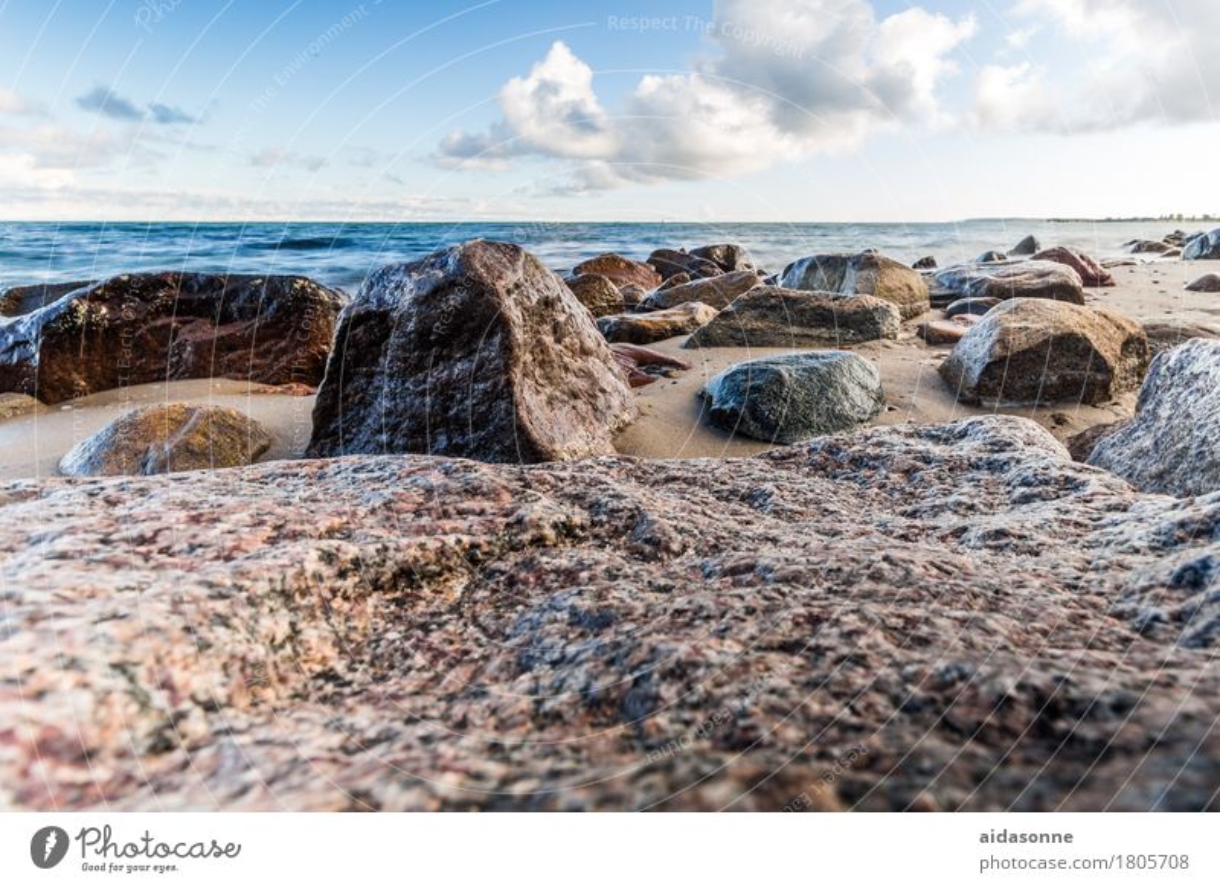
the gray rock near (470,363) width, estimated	0.72m
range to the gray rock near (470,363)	2.04m
